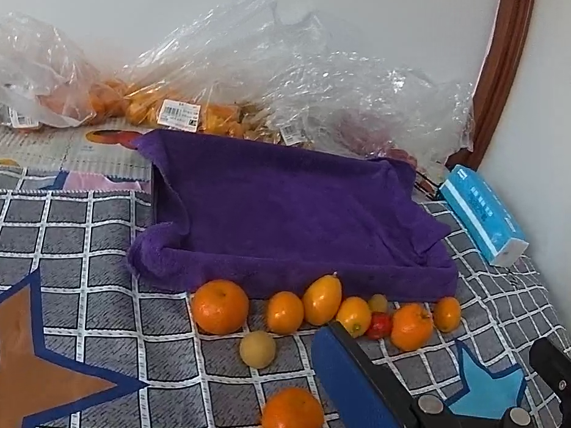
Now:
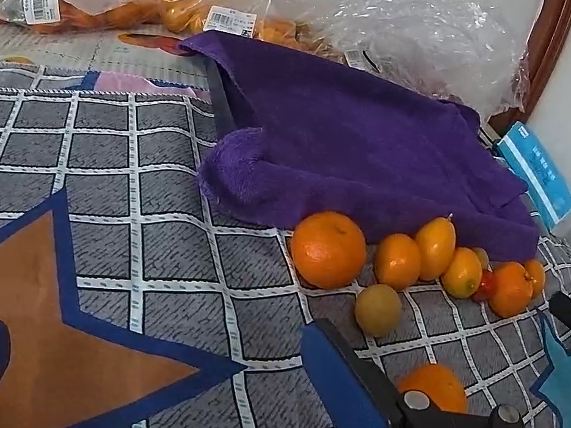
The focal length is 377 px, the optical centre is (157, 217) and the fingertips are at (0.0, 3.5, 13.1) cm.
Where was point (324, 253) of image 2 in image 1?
[211, 311]
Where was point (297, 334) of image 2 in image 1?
[191, 364]
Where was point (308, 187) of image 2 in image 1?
[203, 264]
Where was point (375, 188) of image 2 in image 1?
[267, 258]
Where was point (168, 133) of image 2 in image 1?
[113, 224]
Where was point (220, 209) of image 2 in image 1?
[143, 281]
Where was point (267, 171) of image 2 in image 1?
[169, 255]
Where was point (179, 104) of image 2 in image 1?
[125, 198]
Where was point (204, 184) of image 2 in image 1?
[129, 265]
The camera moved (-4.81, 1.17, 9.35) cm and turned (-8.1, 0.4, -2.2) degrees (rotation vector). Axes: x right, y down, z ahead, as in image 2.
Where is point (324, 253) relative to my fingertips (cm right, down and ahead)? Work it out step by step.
Match in image 1: (211, 311)
Lens distortion: too large to triangulate
Depth: about 17.1 cm
Right of the camera: about 8.2 cm
Down from the camera: about 1.8 cm
Offset = (right, down, depth) - fingertips = (8.2, 1.8, 17.1) - (0.0, 3.5, 13.1) = (8.2, -1.7, 4.0) cm
If I closed now, would that point be between the fingertips? no
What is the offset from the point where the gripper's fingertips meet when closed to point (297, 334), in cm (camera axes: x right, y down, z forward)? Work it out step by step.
Match in image 1: (191, 364)
Lens distortion: too large to triangulate
Depth: about 16.0 cm
Right of the camera: about 6.5 cm
Down from the camera: about 5.4 cm
Offset = (right, down, depth) - fingertips = (6.5, 5.4, 16.0) - (0.0, 3.5, 13.1) = (6.5, 1.9, 2.9) cm
If I closed now, would that point be between the fingertips? no
